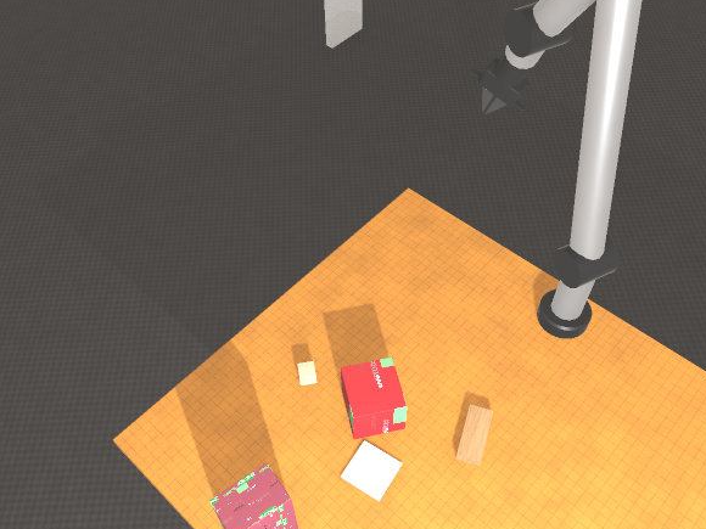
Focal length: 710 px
So is the cube @ (307, 372) further from the camera than 70 cm, would you say?
[1] Yes [2] No
[1] Yes
So is the box @ (373, 398) further from the camera than 200 cm, would you say?
[1] No [2] Yes
[1] No
So is the tile @ (371, 471) further from the camera than 200 cm, would you say?
[1] Yes [2] No
[2] No
So is the block @ (475, 434) further from the camera than 200 cm, would you say?
[1] No [2] Yes
[1] No
